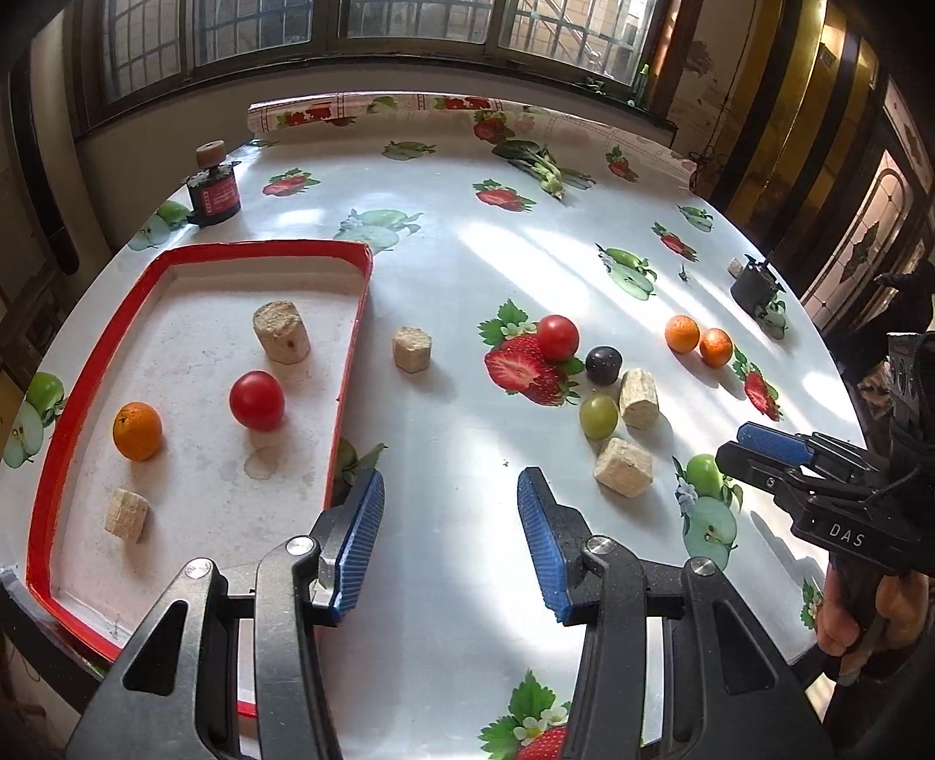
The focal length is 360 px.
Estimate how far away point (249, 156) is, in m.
0.42
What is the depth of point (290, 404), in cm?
20.0
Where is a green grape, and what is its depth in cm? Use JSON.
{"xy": [598, 415], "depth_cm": 20.3}
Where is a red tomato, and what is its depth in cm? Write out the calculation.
Pixel: (557, 338)
Endpoints: (557, 314), (557, 363)
Size in pixels = 363 - 314 = 49 px
Real size ≈ 3.3 cm
Depth = focal length × real size / size in pixels = 360 × 3.3 / 49 = 24.2 cm
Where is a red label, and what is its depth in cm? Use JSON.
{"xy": [214, 193], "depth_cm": 28.4}
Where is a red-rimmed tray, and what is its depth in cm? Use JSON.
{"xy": [321, 390], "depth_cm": 20.9}
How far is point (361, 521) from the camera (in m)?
0.09
